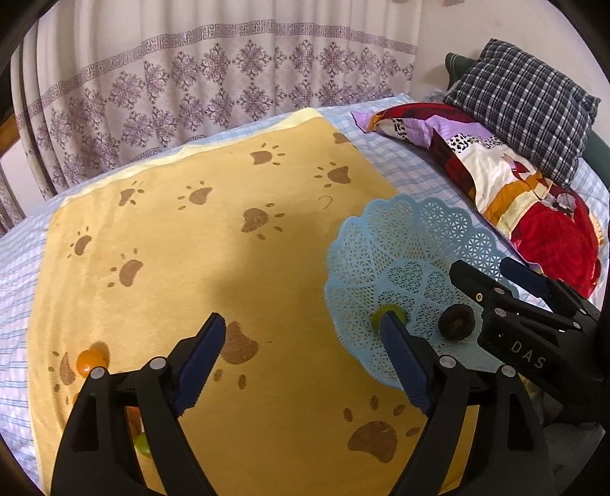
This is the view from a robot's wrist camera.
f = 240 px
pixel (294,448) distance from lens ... 151 mm.
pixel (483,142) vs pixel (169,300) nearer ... Pixel (169,300).
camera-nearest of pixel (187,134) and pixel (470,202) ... Pixel (470,202).
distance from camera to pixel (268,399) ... 179 mm.
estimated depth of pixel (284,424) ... 165 mm.
